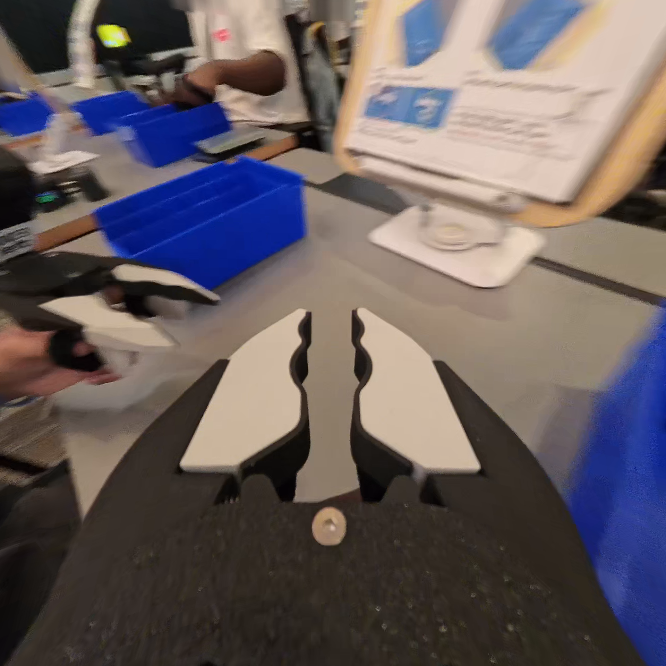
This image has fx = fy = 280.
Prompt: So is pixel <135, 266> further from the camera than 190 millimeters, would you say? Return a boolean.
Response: True

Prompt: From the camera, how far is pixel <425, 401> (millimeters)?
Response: 79 millimeters.

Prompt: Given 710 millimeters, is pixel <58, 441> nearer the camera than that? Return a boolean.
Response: False

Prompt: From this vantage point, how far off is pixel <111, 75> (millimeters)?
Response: 2696 millimeters.

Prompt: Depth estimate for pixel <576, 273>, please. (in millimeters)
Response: 376 millimeters.

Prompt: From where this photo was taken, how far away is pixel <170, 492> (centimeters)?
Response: 6 centimeters.

